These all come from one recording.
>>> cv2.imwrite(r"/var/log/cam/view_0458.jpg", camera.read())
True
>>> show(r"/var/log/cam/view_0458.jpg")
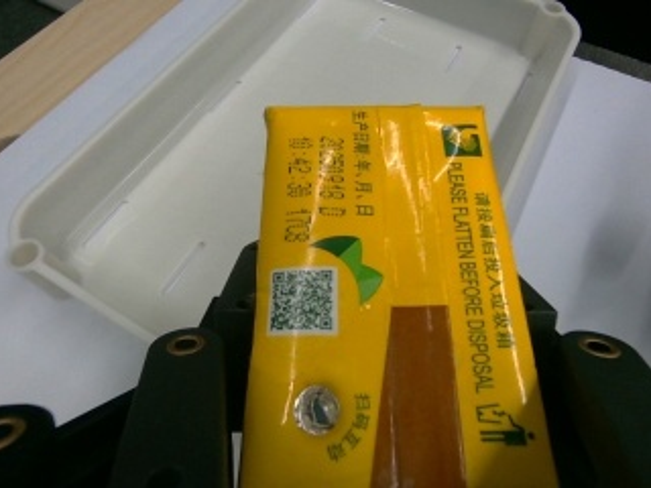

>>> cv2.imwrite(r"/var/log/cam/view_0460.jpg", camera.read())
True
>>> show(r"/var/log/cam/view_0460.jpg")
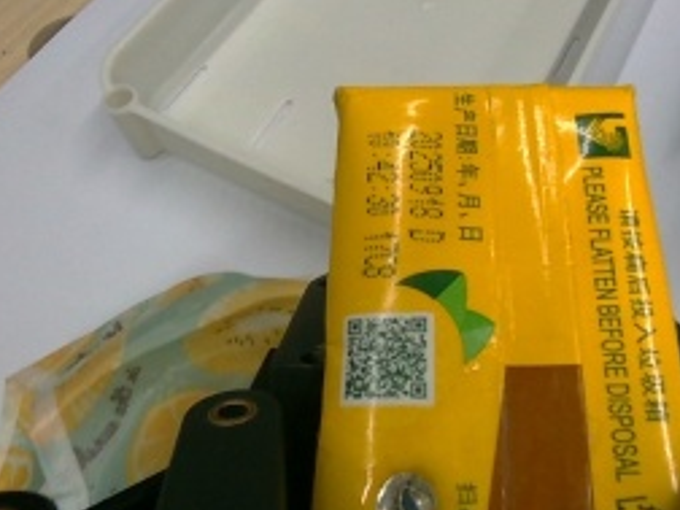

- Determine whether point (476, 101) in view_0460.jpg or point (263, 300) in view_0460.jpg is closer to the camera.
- Point (476, 101) in view_0460.jpg.
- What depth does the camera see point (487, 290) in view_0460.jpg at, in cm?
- 7.5 cm.
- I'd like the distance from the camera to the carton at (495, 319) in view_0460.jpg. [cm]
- 7.4 cm.
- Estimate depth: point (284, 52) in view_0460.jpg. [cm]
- 34.0 cm.
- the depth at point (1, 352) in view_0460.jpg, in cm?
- 27.6 cm.
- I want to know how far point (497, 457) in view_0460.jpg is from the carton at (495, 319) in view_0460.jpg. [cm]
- 1.7 cm.
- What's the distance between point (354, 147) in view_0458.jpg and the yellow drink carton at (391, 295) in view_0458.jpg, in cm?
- 3.0 cm.
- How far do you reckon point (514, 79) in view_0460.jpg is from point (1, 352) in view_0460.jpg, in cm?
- 28.2 cm.
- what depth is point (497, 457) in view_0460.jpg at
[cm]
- 6.7 cm.
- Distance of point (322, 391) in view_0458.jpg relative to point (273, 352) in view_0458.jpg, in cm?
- 1.0 cm.
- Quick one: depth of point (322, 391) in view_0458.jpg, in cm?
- 6.8 cm.
